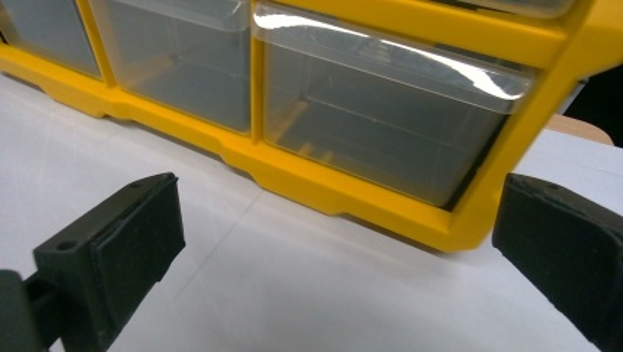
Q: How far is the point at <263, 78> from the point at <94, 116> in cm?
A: 15.3 centimetres
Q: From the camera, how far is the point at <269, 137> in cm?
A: 19.0 centimetres
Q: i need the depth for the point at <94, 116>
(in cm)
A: 23.6 centimetres
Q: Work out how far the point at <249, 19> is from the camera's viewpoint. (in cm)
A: 14.4 centimetres
